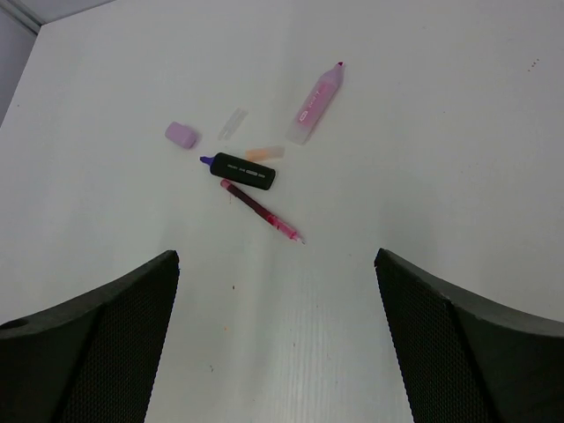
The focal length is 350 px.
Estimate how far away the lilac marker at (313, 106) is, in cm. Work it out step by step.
True span ≈ 10.4 cm
Endpoints: (293, 140), (342, 62)
Apparent span = √((342 − 293)² + (140 − 62)²) = 92 px
Depth = focal length × true span / apparent span = 350 × 10.4 / 92 = 39.6 cm
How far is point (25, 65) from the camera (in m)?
0.727
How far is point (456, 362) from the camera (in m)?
0.083
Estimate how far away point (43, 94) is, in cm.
61.3
